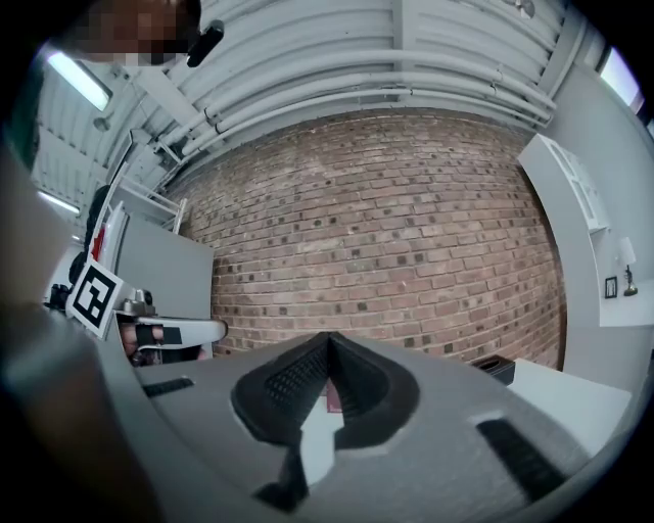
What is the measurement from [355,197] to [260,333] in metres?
0.844

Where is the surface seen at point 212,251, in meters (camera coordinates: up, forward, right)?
(0.028, 0.768, -0.678)

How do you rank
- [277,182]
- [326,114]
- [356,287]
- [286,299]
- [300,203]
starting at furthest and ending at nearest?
1. [326,114]
2. [277,182]
3. [300,203]
4. [286,299]
5. [356,287]

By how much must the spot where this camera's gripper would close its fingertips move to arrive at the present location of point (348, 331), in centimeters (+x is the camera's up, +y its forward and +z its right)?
(-26.6, 51.0, 9.0)

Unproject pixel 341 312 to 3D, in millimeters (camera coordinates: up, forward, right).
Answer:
(-240, 643, 54)

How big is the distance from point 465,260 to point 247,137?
191.4 cm

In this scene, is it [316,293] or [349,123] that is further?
[349,123]

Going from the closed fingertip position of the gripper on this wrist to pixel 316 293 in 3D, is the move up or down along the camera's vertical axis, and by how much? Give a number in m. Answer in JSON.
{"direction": "down", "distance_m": 0.115}

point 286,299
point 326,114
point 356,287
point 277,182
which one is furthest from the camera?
point 326,114

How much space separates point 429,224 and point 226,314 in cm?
117.1

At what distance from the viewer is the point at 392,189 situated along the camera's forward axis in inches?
28.72

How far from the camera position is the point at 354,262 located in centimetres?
68.5

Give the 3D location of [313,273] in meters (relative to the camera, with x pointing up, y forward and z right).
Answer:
(-0.078, 0.710, -0.075)

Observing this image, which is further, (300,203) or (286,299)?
(300,203)

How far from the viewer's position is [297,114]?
1030 millimetres

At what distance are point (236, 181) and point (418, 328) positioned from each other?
1459 millimetres

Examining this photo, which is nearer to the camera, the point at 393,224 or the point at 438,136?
the point at 393,224

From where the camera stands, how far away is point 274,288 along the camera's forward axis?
0.732 meters

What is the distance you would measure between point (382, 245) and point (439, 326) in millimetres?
435

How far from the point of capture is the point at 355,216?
0.736 meters

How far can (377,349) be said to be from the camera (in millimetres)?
78

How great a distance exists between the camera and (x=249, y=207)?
0.897 metres

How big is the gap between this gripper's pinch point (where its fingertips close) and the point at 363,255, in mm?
600

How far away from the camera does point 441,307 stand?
21.94 inches

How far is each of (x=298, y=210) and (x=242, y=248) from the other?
0.396 m

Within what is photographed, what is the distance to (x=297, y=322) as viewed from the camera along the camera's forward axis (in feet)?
2.193

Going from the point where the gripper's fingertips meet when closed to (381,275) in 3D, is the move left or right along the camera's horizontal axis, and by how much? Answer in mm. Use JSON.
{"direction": "right", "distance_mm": 233}
